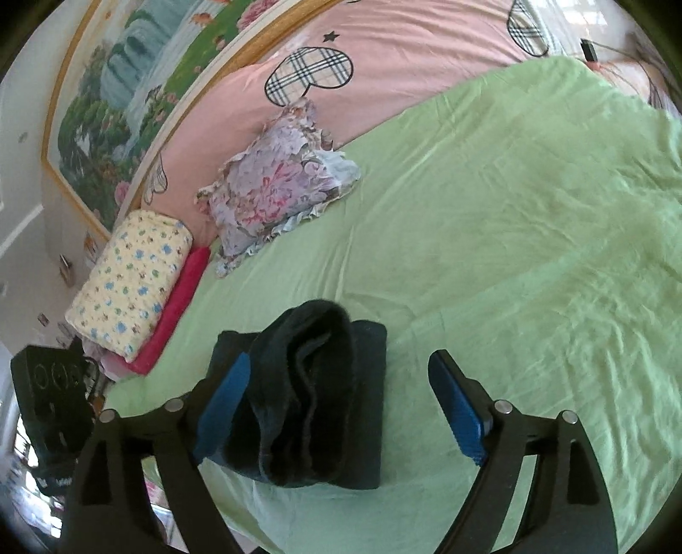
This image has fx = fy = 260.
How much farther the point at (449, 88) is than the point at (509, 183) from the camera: 19.2 centimeters.
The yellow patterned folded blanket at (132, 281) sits 62.3 centimeters from the camera.
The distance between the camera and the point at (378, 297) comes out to 25.5 centimeters.
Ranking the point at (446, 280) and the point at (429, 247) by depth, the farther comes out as the point at (429, 247).
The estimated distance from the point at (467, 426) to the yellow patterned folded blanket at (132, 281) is 87.7 centimeters.
